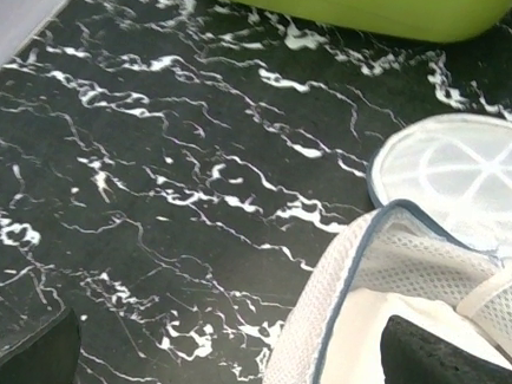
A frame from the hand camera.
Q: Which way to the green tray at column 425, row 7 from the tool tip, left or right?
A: right
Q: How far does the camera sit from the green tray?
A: 394 millimetres
